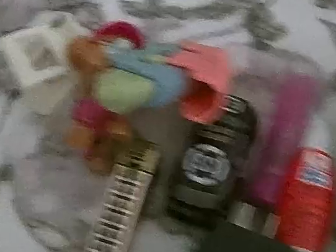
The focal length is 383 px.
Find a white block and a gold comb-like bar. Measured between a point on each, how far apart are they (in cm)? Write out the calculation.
White block: pixel (37, 61), depth: about 19.8 cm
Gold comb-like bar: pixel (121, 228), depth: about 17.0 cm
Gap in the image plane: about 10.8 cm
Depth gap = 19.8 - 17.0 = 2.8 cm
Distance = sqrt(gap in the image plane^2 + depth gap^2) = sqrt(10.8^2 + 2.8^2) = 11.2 cm
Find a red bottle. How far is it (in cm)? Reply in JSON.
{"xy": [310, 200], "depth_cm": 17.5}
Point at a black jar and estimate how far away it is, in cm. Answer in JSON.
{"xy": [210, 166], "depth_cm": 17.3}
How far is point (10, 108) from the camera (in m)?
0.217
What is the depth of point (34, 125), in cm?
21.2
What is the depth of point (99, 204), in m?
0.194
